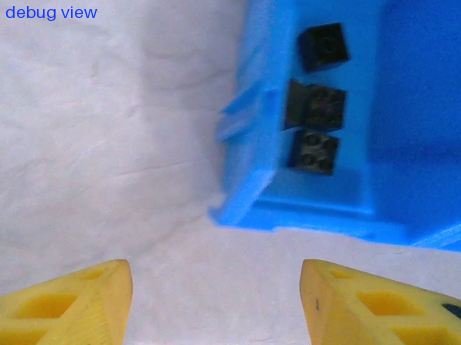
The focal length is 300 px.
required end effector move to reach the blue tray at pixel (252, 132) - Right: 18 millimeters, up: 23 millimeters, forward: 66 millimeters
